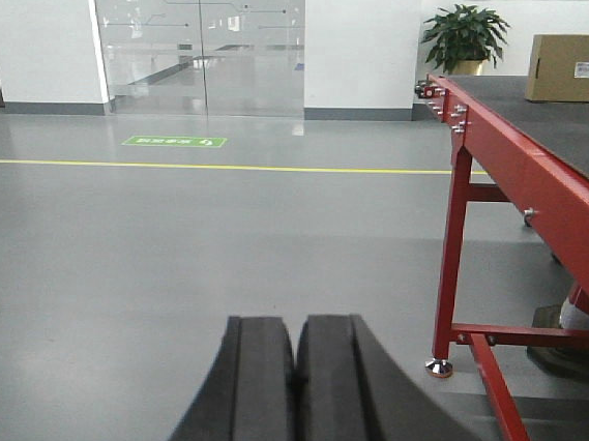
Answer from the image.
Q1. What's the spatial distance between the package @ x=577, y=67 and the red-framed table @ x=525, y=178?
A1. About 0.592 m, straight-line.

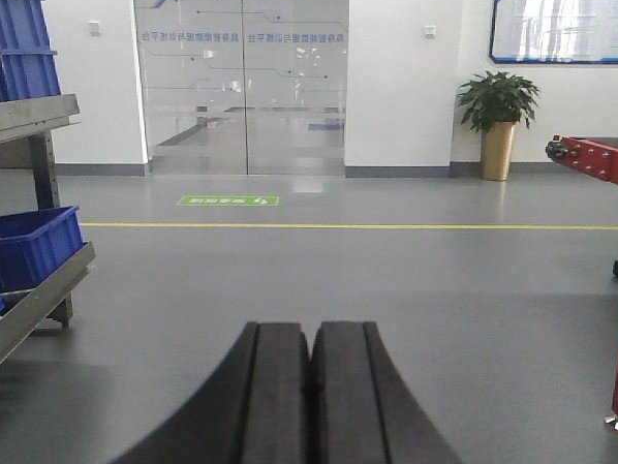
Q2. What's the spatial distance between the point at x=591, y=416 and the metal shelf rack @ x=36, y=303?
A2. About 1.640 m, straight-line.

